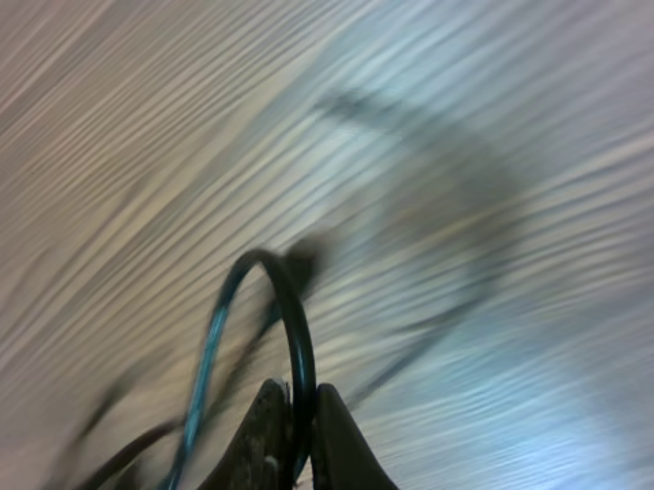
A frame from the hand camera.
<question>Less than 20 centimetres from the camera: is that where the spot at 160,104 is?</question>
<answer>No</answer>
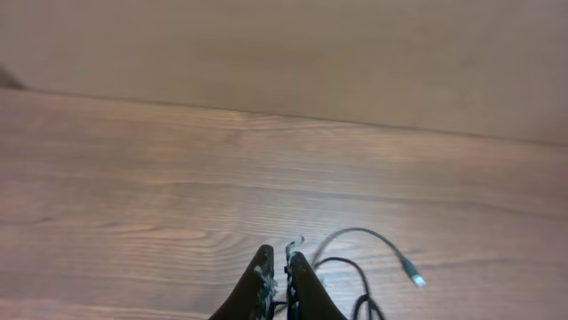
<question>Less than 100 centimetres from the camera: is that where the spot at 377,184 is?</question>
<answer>Yes</answer>
